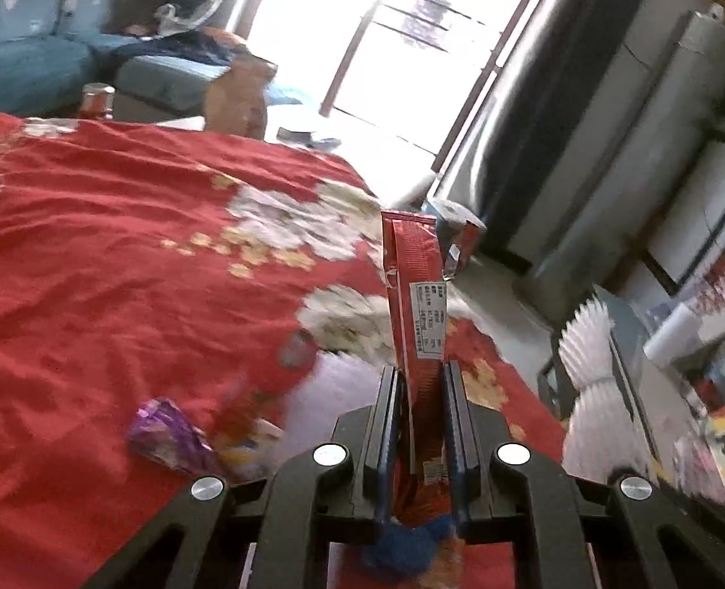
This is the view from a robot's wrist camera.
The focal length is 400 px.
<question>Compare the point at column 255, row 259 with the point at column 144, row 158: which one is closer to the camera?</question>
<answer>point at column 255, row 259</answer>
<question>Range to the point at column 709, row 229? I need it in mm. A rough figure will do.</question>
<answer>1151</answer>
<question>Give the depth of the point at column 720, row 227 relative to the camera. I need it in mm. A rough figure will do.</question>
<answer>1074</answer>
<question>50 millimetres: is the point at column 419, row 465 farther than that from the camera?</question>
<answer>Yes.</answer>
